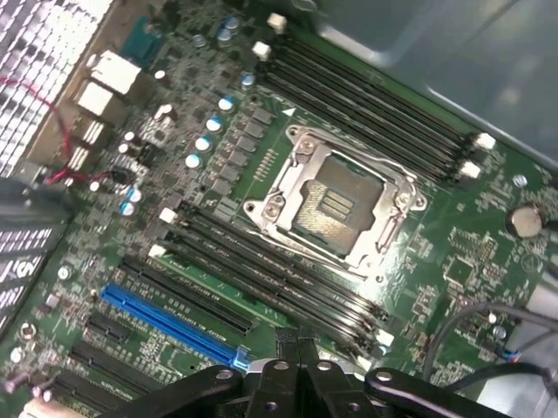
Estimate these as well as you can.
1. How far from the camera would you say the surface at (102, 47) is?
about 7.5 inches
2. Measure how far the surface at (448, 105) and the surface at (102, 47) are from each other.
about 8.4 inches
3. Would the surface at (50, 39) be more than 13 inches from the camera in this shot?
no
